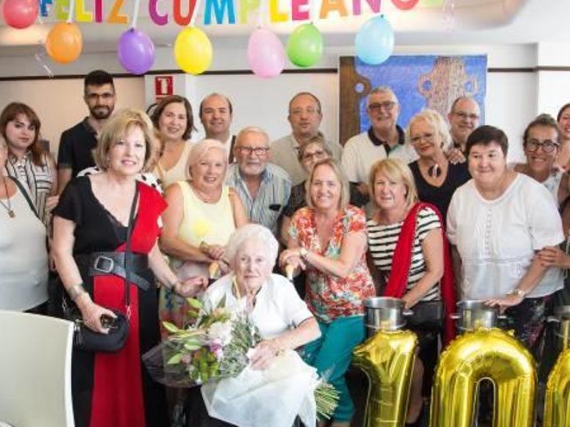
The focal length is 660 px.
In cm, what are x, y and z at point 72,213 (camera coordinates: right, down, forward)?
(-77, 0, 244)

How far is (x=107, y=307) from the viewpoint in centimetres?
251

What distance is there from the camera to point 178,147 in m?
3.51

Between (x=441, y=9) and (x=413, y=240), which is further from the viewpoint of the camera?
(x=441, y=9)

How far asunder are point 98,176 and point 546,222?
178 centimetres

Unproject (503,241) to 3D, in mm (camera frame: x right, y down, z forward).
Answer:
(888, 113, 2660)

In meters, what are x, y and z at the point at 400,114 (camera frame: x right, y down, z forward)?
(1.29, -1.11, 7.36)

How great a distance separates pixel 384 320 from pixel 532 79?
5714 mm

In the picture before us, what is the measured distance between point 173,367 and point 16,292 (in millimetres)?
947

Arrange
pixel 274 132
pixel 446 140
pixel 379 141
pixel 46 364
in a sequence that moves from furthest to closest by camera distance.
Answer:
pixel 274 132 > pixel 379 141 > pixel 446 140 > pixel 46 364

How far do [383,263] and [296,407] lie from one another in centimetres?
89

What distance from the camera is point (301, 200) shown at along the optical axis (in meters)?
3.13

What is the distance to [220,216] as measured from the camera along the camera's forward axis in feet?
9.48

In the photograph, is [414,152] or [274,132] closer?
[414,152]

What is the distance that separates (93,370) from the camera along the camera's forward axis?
99.9 inches

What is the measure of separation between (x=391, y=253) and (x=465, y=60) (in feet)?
16.6

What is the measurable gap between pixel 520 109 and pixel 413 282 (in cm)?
525

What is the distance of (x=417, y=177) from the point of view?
10.4ft

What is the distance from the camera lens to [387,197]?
2.80 meters

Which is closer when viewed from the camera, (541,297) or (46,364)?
(46,364)

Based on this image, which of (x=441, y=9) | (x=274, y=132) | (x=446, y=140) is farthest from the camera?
(x=274, y=132)

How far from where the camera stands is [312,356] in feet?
8.93

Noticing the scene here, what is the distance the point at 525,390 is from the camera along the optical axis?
2.29 metres
